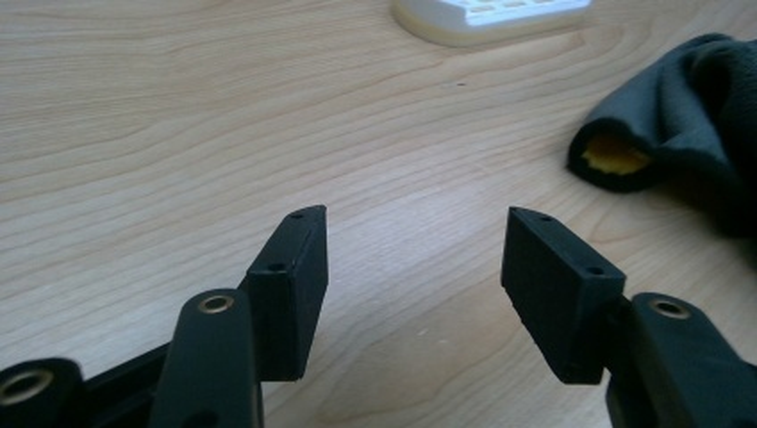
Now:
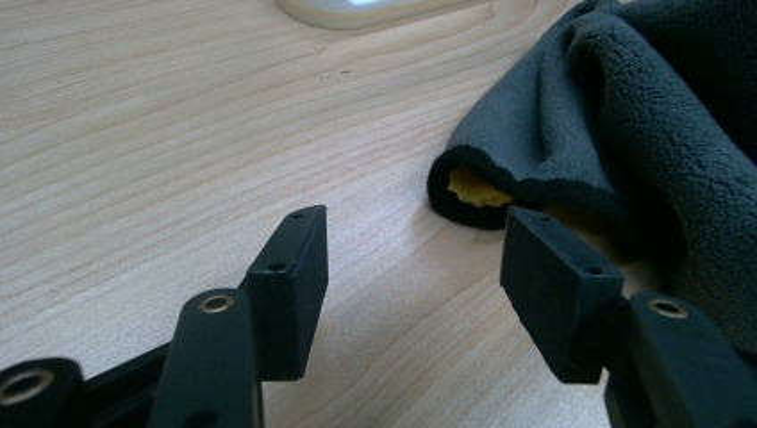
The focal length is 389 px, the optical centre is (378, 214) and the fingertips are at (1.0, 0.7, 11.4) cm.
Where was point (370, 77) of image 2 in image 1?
[483, 91]
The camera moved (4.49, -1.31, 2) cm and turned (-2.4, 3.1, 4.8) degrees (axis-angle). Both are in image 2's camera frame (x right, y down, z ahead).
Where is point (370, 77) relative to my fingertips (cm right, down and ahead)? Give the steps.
Match in image 1: (483, 91)
Lens distortion: small
Without the rotation = (483, 91) rotated by (2.4, -3.1, -4.8) degrees = (451, 67)
Parallax in x = 451 - 370 = 81 px
Pixels from centre = 451 - 378 = 73 px
Depth = (focal length × move right - pixels from centre × move ahead) / parallax = (389 × 4.49 - 73 × 2) / 81 = (1746.61 - 146) / 81 = 1600.61 / 81 = 19.8 cm
Right of the camera = (x - centre x) × depth / focal length = (370 - 378) × 19.8 / 389 = -0.4 cm
Down from the camera = (y - centre y) × depth / focal length = (77 - 214) × 19.8 / 389 = -7.0 cm
From the fingertips = (right, down, depth) - fingertips = (-0.4, -7.0, 19.8) - (1.0, 0.7, 11.4) = (-1.4, -7.7, 8.4) cm
Between the fingers? no
